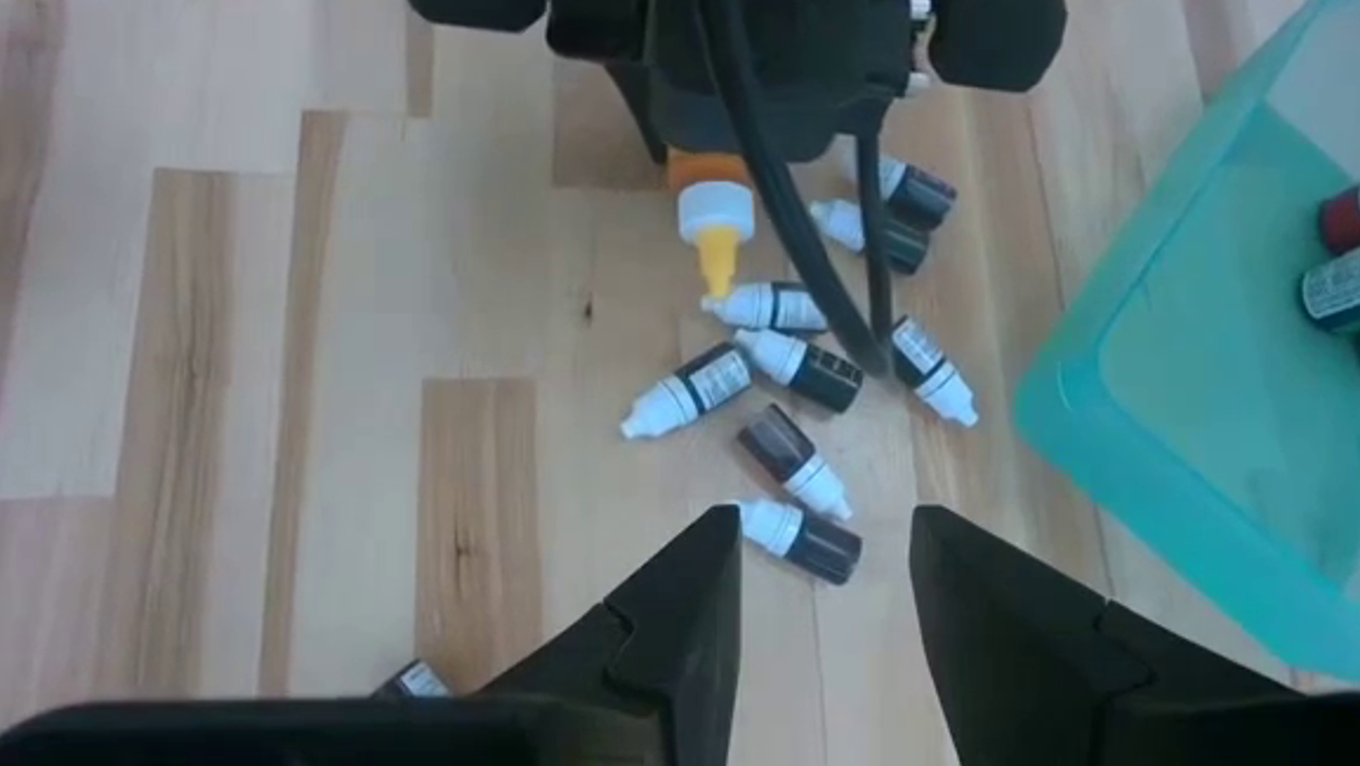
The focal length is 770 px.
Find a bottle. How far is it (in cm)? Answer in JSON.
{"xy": [708, 383], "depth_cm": 26.4}
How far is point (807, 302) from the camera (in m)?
0.279
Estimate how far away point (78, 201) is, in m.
0.249
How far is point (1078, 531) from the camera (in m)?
0.303
